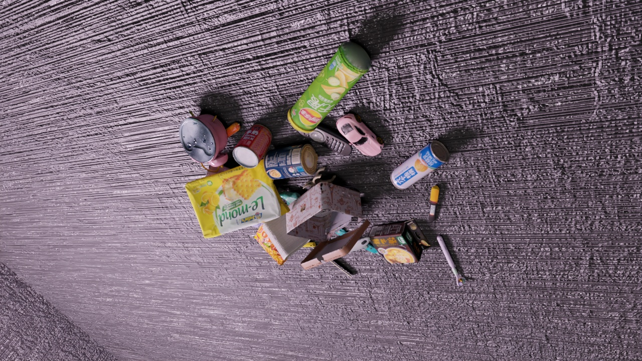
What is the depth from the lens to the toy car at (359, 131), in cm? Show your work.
Edges: (341, 116), (379, 154)
Real span across the line of sight ≈ 11.7 cm
Span in the image = sqrt((379 - 341)^2 + (154 - 116)^2) = 54 px
Focal length ≈ 460 px
Depth = focal length * real span / span in the image = 460 * 11.7 / 54 = 99.7 cm
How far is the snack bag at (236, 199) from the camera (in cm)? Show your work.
Edges: (194, 211), (275, 185)
Real span across the line of sight ≈ 21.7 cm
Span in the image = sqrt((275 - 194)^2 + (211 - 185)^2) = 85 px
Depth = focal length * real span / span in the image = 460 * 21.7 / 85 = 117.4 cm
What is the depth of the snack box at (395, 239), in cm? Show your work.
Edges: (372, 244), (430, 244)
Real span across the line of sight ≈ 15.2 cm
Span in the image = 430 - 372 = 58 px
Depth = focal length * real span / span in the image = 460 * 15.2 / 58 = 120.6 cm
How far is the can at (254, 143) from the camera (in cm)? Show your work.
Edges: (266, 127), (240, 165)
Real span across the line of sight ≈ 11.0 cm
Span in the image = sqrt((266 - 240)^2 + (165 - 127)^2) = 46 px
Depth = focal length * real span / span in the image = 460 * 11.0 / 46 = 110.0 cm
